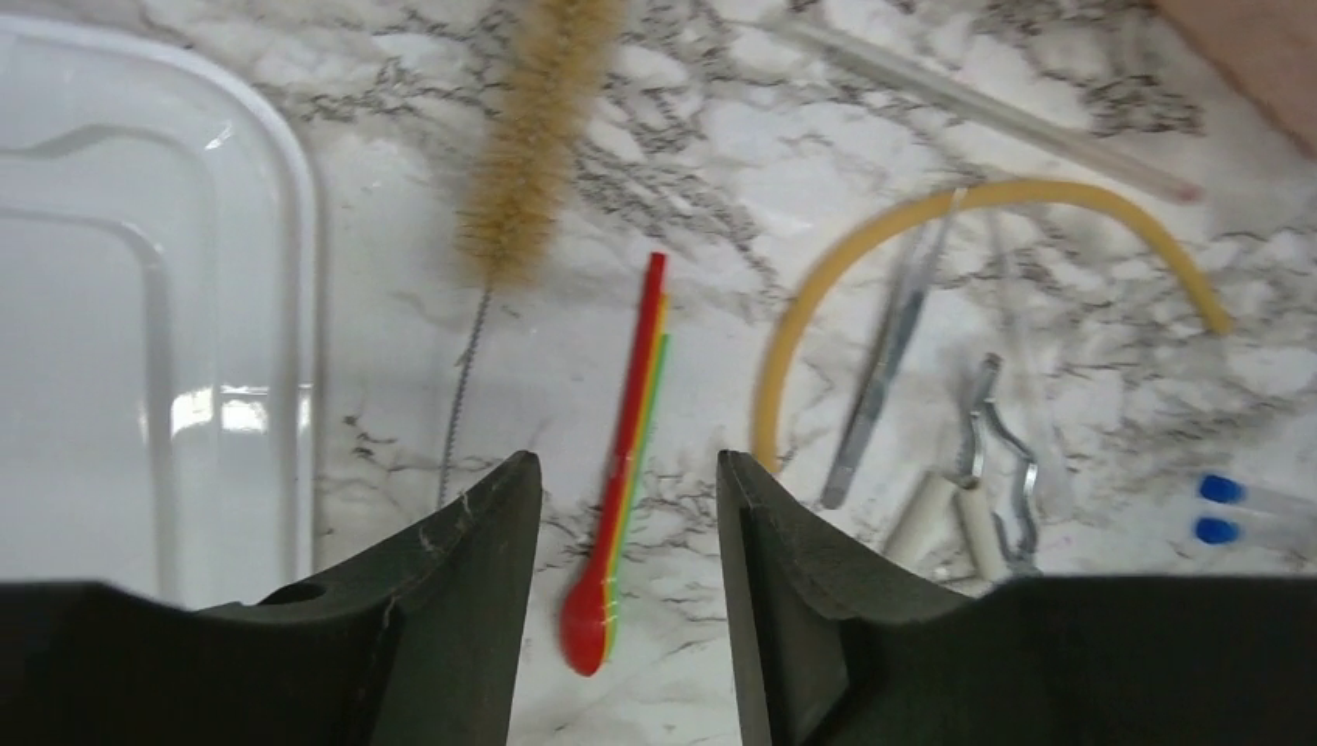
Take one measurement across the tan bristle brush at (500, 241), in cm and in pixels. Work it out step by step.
Real size ≈ 2.4 cm
Edge pixels: (459, 228), (542, 255)
Apparent size = √((542 - 459)² + (255 - 228)²) = 87 px
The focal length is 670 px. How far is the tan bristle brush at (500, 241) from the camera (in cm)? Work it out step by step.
Distance = focal length · real size / apparent size = 670 · 2.4 / 87 = 18.5 cm
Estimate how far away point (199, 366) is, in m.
0.163
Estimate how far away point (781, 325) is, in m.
0.229
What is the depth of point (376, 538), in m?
0.202
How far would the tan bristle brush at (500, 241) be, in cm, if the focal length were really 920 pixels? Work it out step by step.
Distance = focal length · real size / apparent size = 920 · 2.4 / 87 = 25.4 cm
